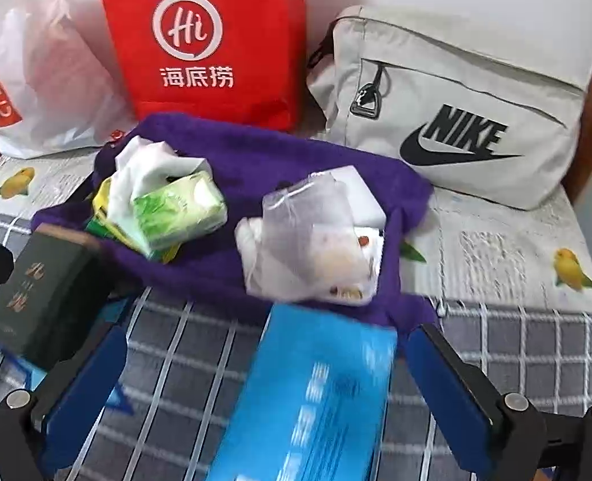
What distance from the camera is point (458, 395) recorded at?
3.19 inches

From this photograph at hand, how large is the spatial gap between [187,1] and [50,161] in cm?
31.3

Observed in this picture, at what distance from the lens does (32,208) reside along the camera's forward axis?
360mm

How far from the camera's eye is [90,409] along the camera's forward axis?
0.079m

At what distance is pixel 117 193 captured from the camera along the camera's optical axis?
29.9 cm

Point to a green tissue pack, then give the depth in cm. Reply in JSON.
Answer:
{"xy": [180, 210], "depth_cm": 28.7}

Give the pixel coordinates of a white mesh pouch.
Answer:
(305, 238)

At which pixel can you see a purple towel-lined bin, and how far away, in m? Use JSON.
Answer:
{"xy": [260, 158], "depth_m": 0.405}

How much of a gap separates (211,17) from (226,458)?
0.393 meters

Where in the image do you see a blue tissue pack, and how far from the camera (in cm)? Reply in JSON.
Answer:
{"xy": [305, 432], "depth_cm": 17.9}

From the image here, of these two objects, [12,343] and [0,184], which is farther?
[0,184]

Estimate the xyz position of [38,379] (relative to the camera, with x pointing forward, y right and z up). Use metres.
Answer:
(0.234, -0.227, -0.129)

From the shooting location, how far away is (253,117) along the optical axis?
1.345ft

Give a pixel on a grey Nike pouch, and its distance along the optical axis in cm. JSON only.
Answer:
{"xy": [448, 106], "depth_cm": 32.8}

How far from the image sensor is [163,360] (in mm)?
259

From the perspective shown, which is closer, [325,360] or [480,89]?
[325,360]

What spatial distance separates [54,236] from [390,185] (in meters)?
0.329

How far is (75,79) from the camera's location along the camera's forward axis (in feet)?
1.166

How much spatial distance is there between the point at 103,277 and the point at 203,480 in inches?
7.45

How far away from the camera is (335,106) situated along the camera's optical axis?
0.401m

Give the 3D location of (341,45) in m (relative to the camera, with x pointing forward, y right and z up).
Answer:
(0.351, 0.055, 0.219)

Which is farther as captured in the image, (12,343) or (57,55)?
(57,55)
